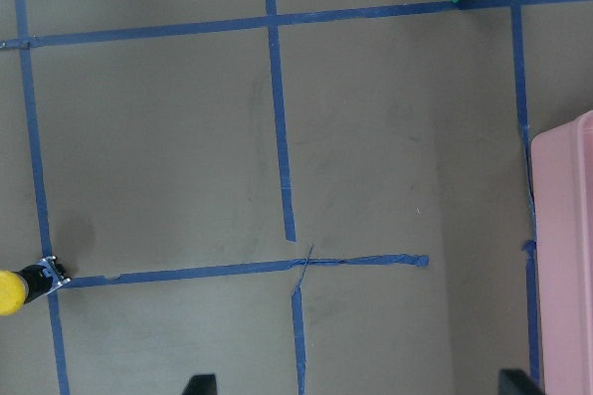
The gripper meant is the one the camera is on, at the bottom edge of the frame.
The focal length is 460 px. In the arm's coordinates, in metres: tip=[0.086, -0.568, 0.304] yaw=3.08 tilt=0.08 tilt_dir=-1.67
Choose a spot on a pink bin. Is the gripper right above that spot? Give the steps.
Pink bin: at (584, 386)
Spot straight below the gripper: (333, 269)
Offset right in the picture ≈ 0.205 m
Offset up in the picture ≈ -0.091 m
Picture right, in the arm's axes = (cos(yaw), sin(yaw)) = (cos(3.08), sin(3.08)) = (-0.998, 0.062)
Picture up, in the arm's axes = (-sin(yaw), cos(yaw)) = (-0.062, -0.998)
Move = offset right · picture right + offset up · picture up = 0.205 · (-0.998, 0.062) + (-0.091) · (-0.062, -0.998) = (-0.199, 0.104) m
Target = tip + move = (0.086, -0.568) + (-0.199, 0.104) = (-0.113, -0.464) m
Length of the move = √((-0.199)² + 0.104²) = 0.225 m
Lined up (within 0.02 m)? 0.225 ≥ 0.02, so no
